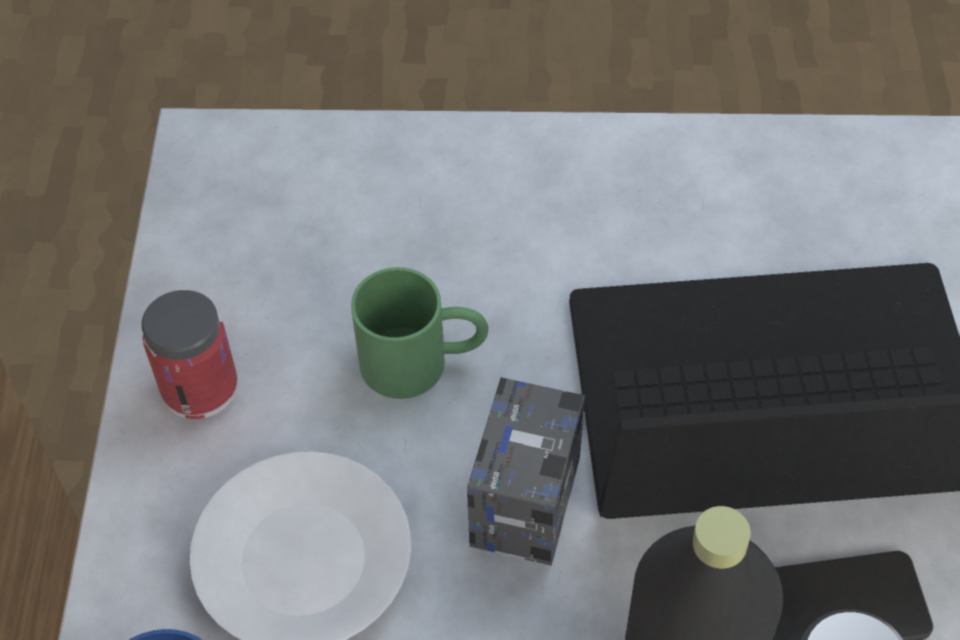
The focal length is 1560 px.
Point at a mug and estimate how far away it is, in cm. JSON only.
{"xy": [402, 315], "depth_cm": 129.1}
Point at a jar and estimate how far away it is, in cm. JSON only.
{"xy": [189, 354], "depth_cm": 118.6}
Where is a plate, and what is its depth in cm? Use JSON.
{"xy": [300, 549], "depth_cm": 119.0}
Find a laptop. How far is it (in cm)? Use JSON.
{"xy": [767, 366], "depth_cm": 126.8}
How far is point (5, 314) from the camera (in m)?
2.489
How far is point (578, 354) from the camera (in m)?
1.280
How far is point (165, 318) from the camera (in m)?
1.196
